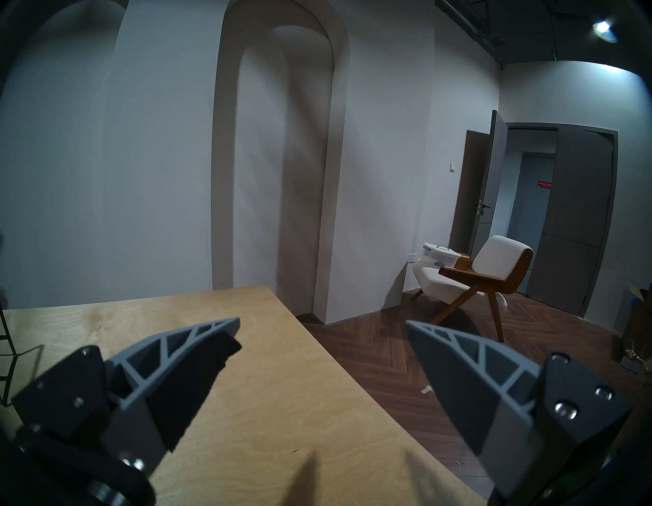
how far is the surface at column 248, row 367 from the surface at column 502, row 423 in real life
Answer in meters.
Answer: 0.33 meters
Does the surface at column 145, row 315 lie farther from the camera than the surface at column 325, row 252?
Answer: Nope
Compare the depth of the surface at column 465, row 55 and the surface at column 248, row 367. Which is farther?
Answer: The surface at column 465, row 55
How far from the camera would you say the surface at column 252, row 158 is in meters?
Answer: 1.46 meters
Estimate the distance between the camera and the surface at column 502, row 423. Answer in meters.
Answer: 0.06 meters
From the camera, how far is the surface at column 289, row 287 in meters?
Answer: 1.84 meters
